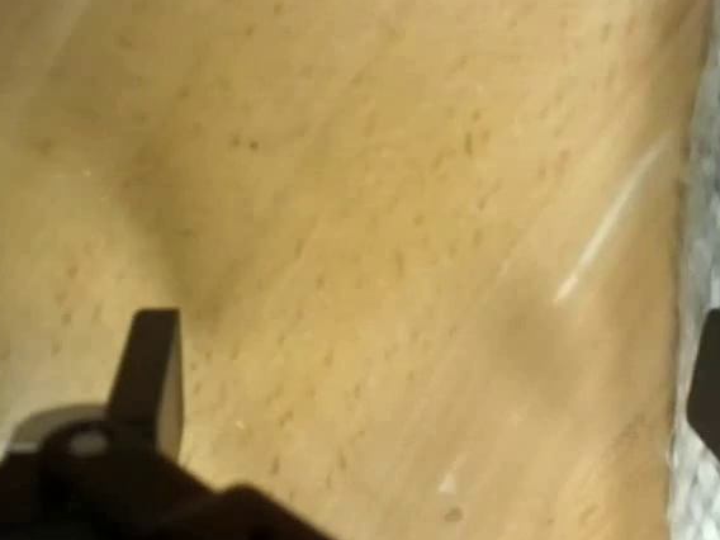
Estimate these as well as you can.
How far into the scene is pixel x=534, y=315, counting from the camera, in meters?
Answer: 0.189
how far away is pixel x=648, y=460 from pixel x=322, y=99
(Unit: meters)
Answer: 0.106
distance camera pixel x=322, y=99
(Unit: meters)
Answer: 0.171
